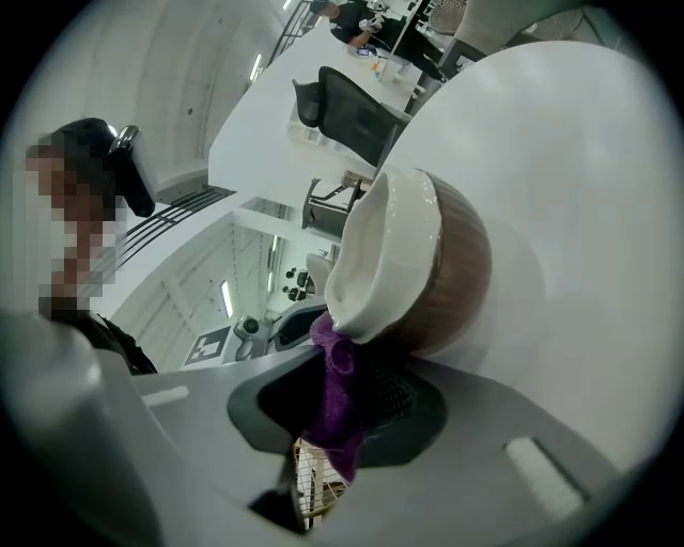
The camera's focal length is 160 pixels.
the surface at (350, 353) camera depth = 0.10 m
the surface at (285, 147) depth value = 2.42 m
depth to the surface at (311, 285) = 3.30 m
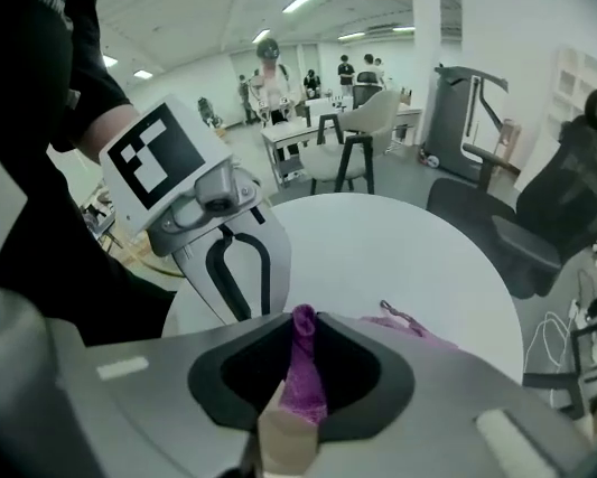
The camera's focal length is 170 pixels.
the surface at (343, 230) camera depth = 0.27 m
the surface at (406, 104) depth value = 1.62 m
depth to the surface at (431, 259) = 0.20 m
